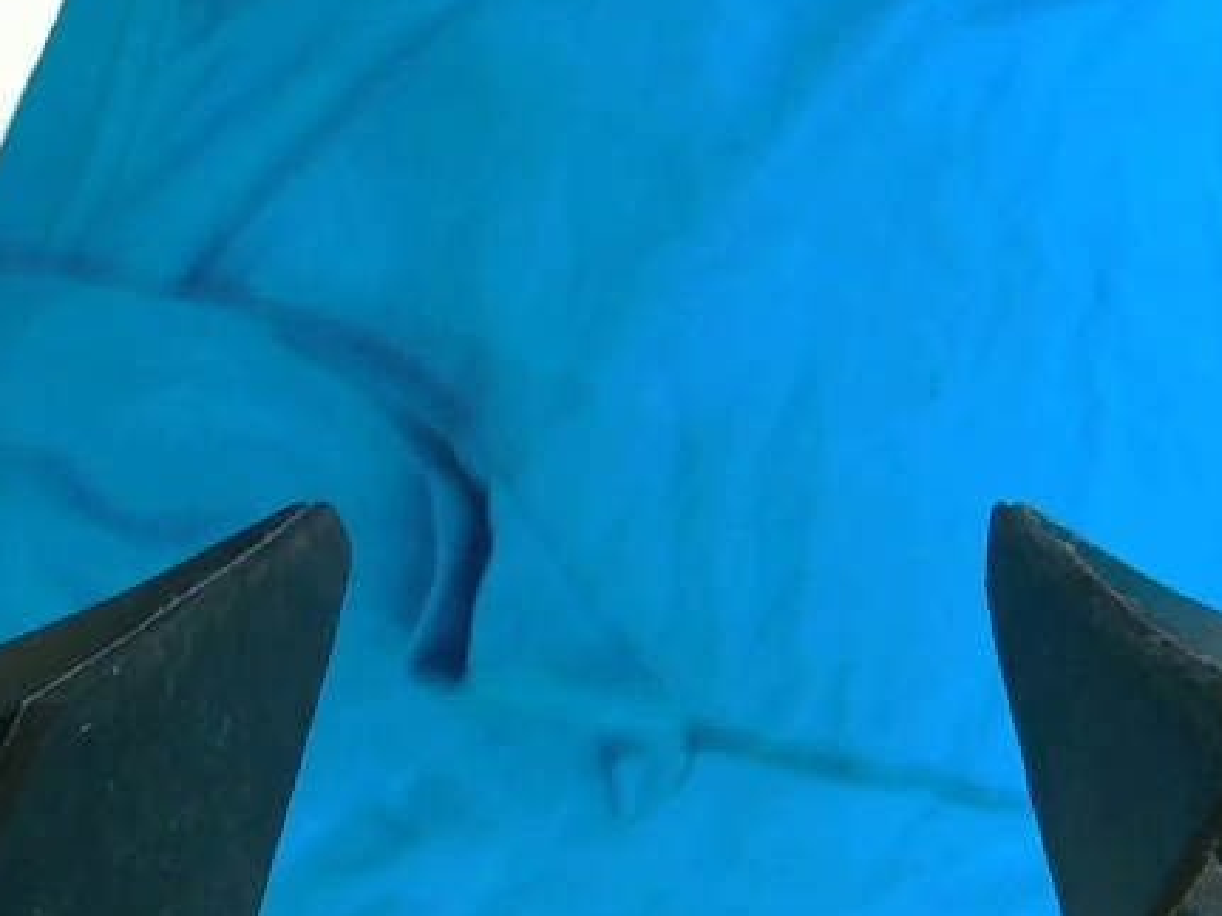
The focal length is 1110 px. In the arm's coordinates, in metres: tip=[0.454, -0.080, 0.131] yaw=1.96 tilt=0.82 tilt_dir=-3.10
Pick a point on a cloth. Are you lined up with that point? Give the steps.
Cloth: pixel (693, 202)
Going straight down, the gripper lands at: (507, 414)
Offset right in the picture ≈ 0.045 m
Offset up in the picture ≈ 0.050 m
Picture right, in the arm's axes = (cos(yaw), sin(yaw)) = (cos(1.96), sin(1.96)) = (-0.379, 0.925)
Picture up, in the arm's axes = (-sin(yaw), cos(yaw)) = (-0.925, -0.379)
Move = offset right · picture right + offset up · picture up = 0.045 · (-0.379, 0.925) + 0.050 · (-0.925, -0.379) = (-0.063, 0.023) m
Target = tip + move = (0.454, -0.080) + (-0.063, 0.023) = (0.391, -0.057) m
Distance to move = √((-0.063)² + 0.023²) = 0.067 m
Lined up (within 0.02 m)? 0.067 ≥ 0.02, so no
